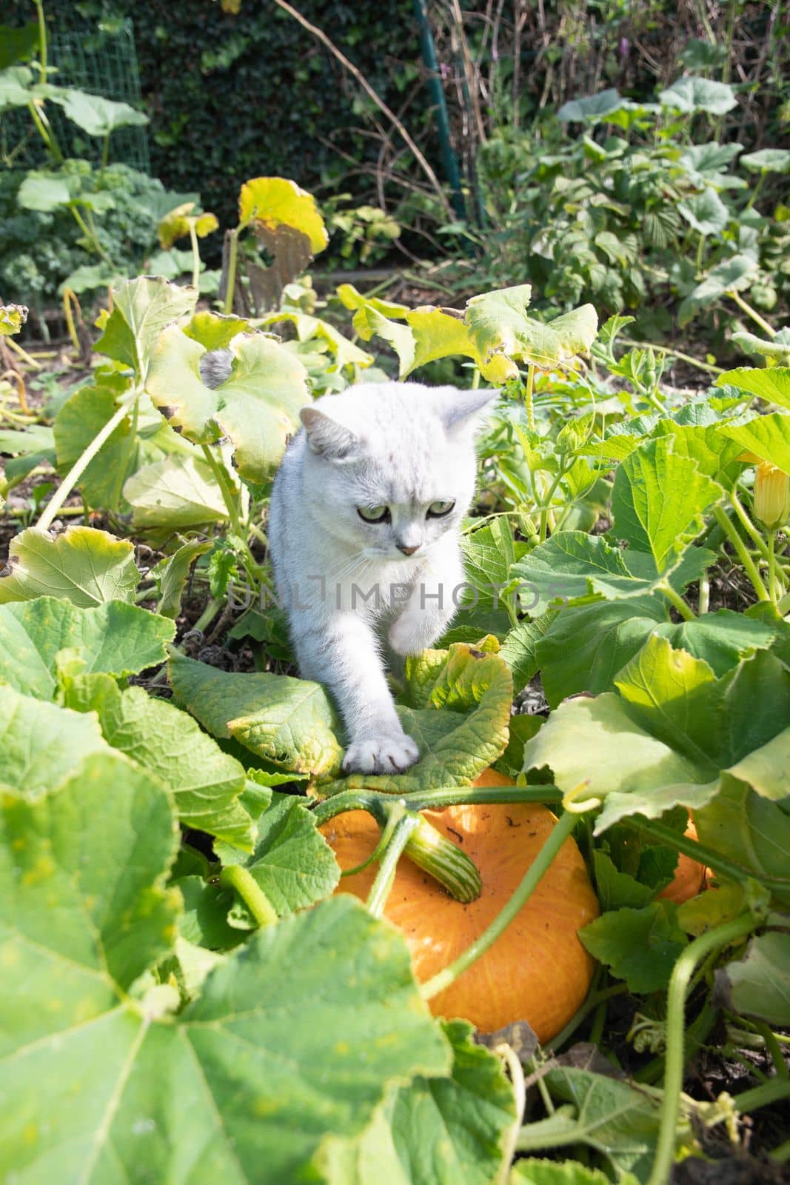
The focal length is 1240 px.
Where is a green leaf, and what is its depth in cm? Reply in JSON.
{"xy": [448, 720], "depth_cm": 89.2}
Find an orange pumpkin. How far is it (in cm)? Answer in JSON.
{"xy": [452, 927], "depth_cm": 76.8}
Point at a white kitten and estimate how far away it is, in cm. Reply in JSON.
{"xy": [372, 543], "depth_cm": 97.6}
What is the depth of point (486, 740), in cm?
81.9
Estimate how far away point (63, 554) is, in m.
0.934
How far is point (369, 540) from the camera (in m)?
0.977
